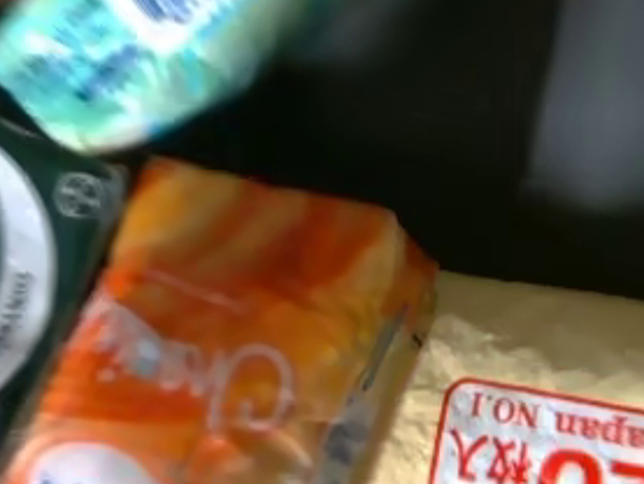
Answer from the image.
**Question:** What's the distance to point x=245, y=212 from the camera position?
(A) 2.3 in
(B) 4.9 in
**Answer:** (B) 4.9 in

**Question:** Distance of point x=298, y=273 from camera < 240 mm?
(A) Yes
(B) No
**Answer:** (A) Yes

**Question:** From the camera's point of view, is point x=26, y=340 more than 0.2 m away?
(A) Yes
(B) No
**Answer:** (B) No

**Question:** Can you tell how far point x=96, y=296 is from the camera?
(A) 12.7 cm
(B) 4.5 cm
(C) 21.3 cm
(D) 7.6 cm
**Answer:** (A) 12.7 cm

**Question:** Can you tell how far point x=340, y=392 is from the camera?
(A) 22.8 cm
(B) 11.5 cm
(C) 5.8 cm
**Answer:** (B) 11.5 cm

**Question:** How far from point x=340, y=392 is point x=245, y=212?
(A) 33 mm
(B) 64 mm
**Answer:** (A) 33 mm

